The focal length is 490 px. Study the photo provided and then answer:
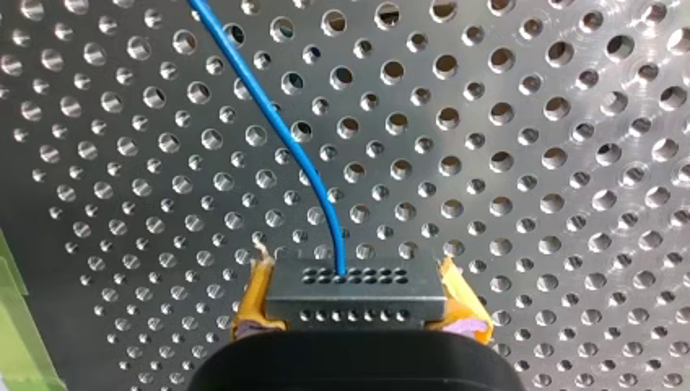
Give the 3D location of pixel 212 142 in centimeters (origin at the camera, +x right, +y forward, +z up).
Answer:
(-5.9, 21.6, 2.9)

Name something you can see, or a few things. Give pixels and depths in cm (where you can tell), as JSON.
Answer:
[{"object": "connector", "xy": [355, 289]}, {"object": "perforated bench", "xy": [528, 163], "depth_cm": 19.8}, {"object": "blue cable", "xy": [305, 163]}]

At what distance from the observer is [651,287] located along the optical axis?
216mm

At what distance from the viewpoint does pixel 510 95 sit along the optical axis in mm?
187

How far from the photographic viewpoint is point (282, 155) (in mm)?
214

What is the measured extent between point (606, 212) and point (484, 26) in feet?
0.30

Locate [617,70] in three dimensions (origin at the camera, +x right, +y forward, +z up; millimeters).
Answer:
(98, 178, 50)

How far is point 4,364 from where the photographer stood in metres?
0.30

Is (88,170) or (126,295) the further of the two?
(126,295)

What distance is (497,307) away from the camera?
23.2 cm

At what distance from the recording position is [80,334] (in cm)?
28.0

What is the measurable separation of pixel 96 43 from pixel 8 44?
40 mm

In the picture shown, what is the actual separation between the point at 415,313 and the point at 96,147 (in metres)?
0.18

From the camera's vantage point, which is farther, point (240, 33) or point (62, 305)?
point (62, 305)

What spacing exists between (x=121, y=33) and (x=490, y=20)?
14.3 cm

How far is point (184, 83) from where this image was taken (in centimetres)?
20.2

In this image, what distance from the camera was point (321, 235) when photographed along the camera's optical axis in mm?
227
